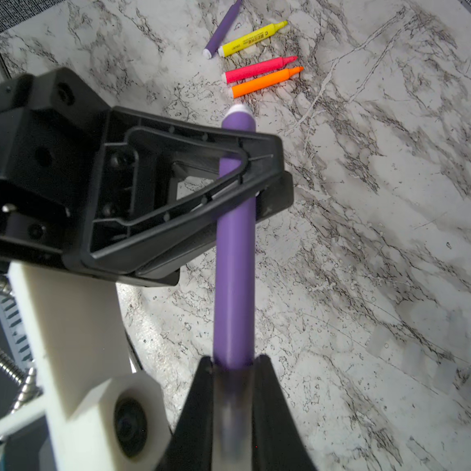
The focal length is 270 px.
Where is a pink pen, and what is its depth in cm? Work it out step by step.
Pixel: (277, 64)
Edge pixels: (223, 78), (297, 58)
Apparent span = √((297 - 223)² + (78 - 58)²) = 77 px
True span ≈ 12.2 cm
Distance = focal length × true span / apparent span = 270 × 12.2 / 77 = 42.8 cm
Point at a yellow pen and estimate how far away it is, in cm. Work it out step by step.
Pixel: (252, 38)
Edge pixels: (219, 53), (287, 22)
Apparent span = √((287 - 219)² + (53 - 22)²) = 75 px
True span ≈ 12.4 cm
Distance = focal length × true span / apparent span = 270 × 12.4 / 75 = 44.6 cm
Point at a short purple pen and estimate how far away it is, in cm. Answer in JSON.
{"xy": [228, 21], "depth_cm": 44.8}
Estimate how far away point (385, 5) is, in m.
0.462
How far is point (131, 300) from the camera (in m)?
0.359
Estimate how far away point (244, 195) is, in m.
0.098
